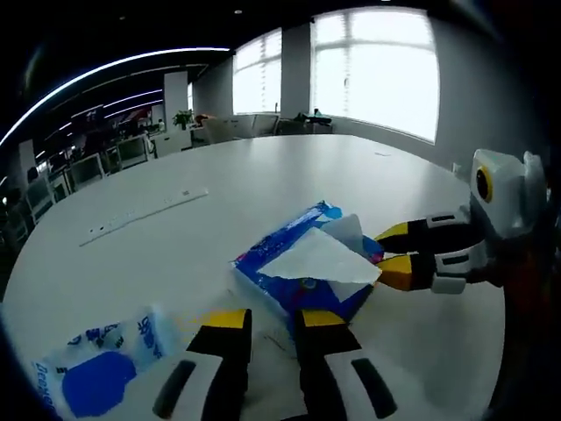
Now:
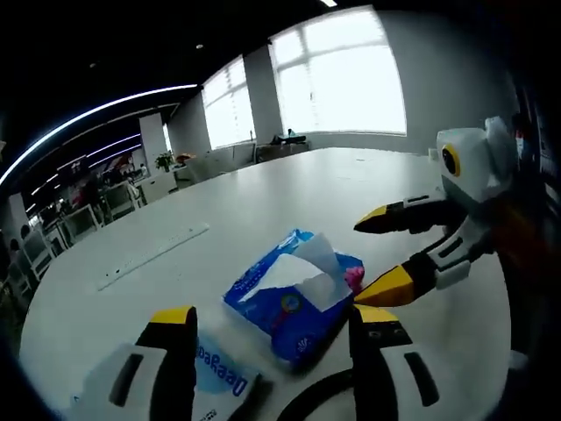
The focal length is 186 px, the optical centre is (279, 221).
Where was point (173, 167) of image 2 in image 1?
[191, 126]
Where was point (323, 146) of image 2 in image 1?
[345, 132]
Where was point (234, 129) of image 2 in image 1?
[259, 98]
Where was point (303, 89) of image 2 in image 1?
[339, 73]
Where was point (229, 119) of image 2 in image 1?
[256, 88]
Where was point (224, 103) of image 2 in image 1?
[254, 72]
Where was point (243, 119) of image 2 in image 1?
[270, 91]
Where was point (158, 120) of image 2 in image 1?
[183, 78]
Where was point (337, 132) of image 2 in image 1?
[363, 122]
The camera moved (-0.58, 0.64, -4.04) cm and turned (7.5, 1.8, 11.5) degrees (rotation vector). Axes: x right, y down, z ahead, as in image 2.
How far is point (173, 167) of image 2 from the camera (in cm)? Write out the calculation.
Match in image 1: (191, 126)
Lens distortion: too large to triangulate
Depth by eye ≈ 280.0 cm
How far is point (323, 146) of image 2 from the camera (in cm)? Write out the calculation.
Match in image 1: (345, 132)
Lens distortion: too large to triangulate
Depth by eye ≈ 216.3 cm
